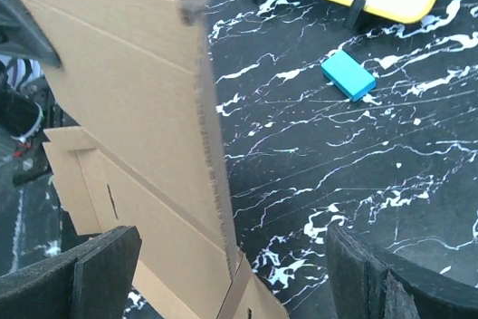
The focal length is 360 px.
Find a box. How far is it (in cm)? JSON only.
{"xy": [142, 162], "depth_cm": 21.8}
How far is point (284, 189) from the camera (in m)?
0.370
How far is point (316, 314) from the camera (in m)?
0.317
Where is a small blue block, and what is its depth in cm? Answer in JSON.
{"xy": [341, 69], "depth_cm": 38.0}
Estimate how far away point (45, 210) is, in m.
0.493
